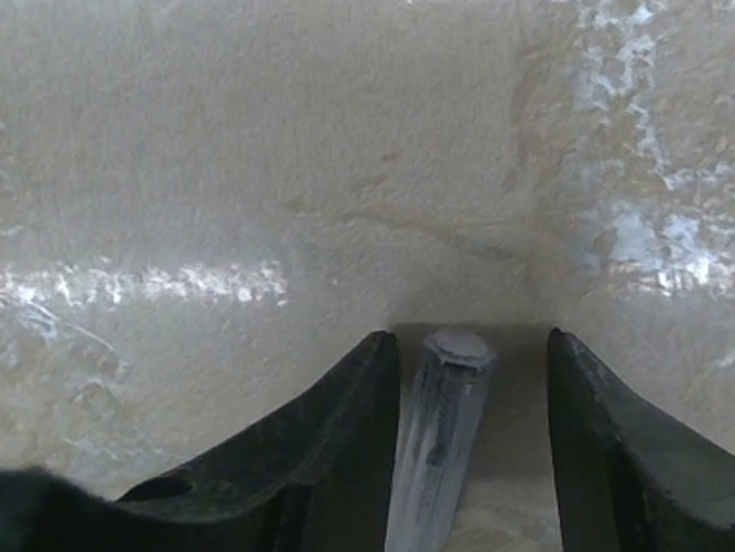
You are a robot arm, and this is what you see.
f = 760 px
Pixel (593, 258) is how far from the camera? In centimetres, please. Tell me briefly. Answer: 14.2 cm.
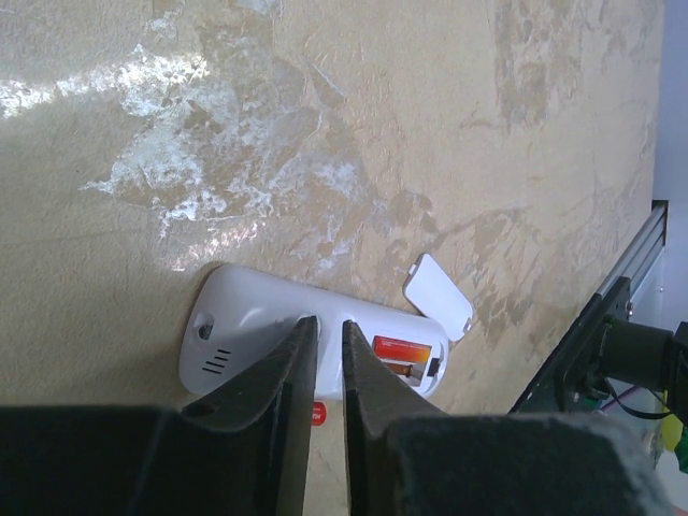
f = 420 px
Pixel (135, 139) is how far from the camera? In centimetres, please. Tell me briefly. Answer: 12.3 cm.
